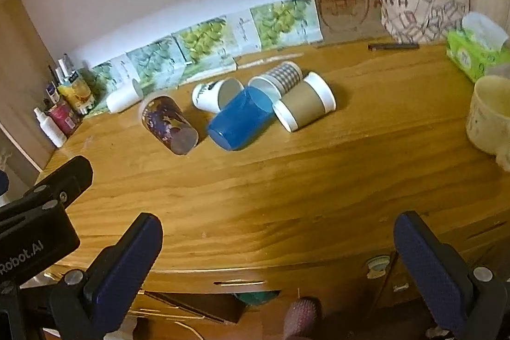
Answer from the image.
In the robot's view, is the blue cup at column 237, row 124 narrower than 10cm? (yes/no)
yes
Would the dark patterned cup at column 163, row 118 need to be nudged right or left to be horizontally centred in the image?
right
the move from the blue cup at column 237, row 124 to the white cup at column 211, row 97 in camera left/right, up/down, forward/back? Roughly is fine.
6cm to the left / 5cm up / 6cm forward
